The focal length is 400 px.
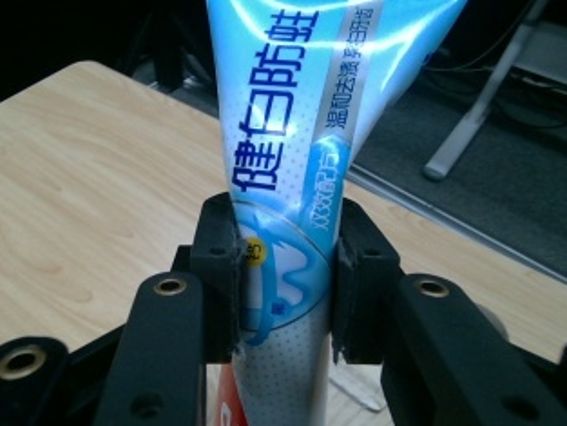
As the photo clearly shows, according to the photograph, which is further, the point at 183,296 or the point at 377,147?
the point at 377,147

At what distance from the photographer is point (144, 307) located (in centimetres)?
6.4

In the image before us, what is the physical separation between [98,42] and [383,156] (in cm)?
97.5

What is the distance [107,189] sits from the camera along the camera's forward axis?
0.369 m

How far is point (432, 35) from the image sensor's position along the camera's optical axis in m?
0.085

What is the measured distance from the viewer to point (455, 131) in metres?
1.434

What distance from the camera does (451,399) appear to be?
55mm

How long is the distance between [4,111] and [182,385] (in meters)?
0.515

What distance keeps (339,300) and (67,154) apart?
39.8 cm

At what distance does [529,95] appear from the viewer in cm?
167.0

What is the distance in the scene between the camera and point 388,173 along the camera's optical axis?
1.333 metres

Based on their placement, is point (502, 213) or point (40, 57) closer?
point (40, 57)

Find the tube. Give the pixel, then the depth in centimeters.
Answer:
(288,185), 8.4 centimeters

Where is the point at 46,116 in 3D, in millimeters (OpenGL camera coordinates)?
(-275, 112, -430)

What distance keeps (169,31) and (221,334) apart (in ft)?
4.709

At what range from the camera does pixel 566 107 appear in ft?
5.358

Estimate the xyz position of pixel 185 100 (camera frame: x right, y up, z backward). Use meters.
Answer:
(-0.360, 0.413, -1.418)

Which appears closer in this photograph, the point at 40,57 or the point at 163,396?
the point at 163,396
